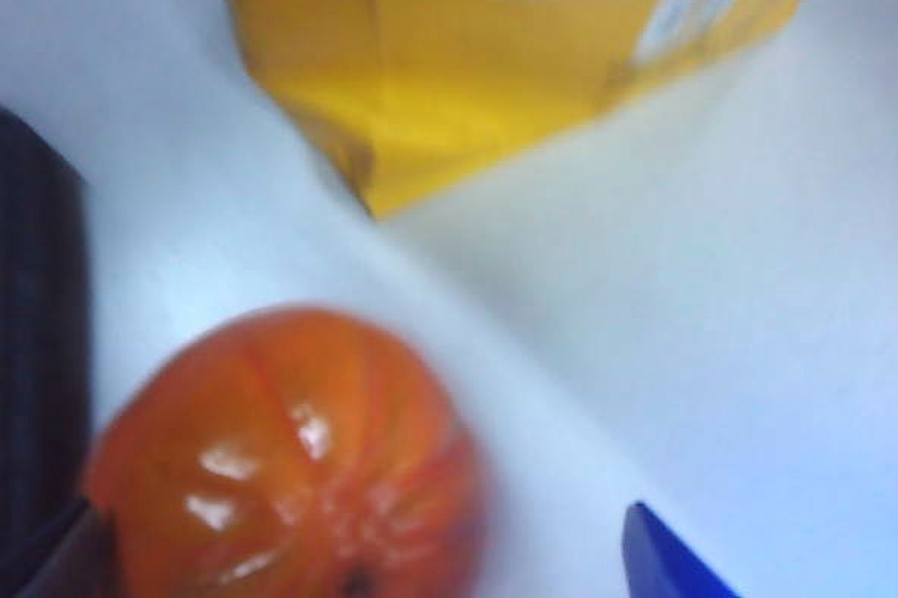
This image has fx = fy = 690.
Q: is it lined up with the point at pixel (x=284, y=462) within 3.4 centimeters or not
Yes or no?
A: Yes
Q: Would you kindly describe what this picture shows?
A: A shiny, ribbed orange-red object resembling a tomato sits on a pale surface between gripper tips, with part of a yellow item above it and a dark object at the left edge.
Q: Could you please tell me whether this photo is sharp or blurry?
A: The photo is rather blurry, with soft edges throughout.
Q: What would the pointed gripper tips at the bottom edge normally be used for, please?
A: Grasping and picking up objects.
